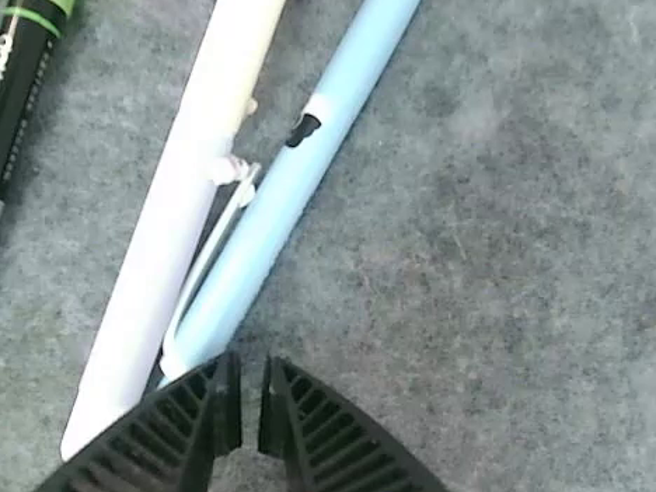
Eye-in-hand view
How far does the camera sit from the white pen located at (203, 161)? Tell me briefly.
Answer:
119 millimetres, roughly.
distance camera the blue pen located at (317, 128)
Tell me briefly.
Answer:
The camera is 132 millimetres from the blue pen located at (317, 128).
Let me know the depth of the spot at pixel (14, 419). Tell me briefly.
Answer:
Its depth is about 122 millimetres.
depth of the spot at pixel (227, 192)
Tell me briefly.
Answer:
Around 136 millimetres.
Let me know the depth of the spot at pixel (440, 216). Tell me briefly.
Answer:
The depth is 145 millimetres.
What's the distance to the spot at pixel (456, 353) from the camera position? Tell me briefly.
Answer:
That's 143 millimetres.
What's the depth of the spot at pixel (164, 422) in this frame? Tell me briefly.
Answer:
Depth: 100 millimetres.
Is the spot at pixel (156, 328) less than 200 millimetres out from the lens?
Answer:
yes
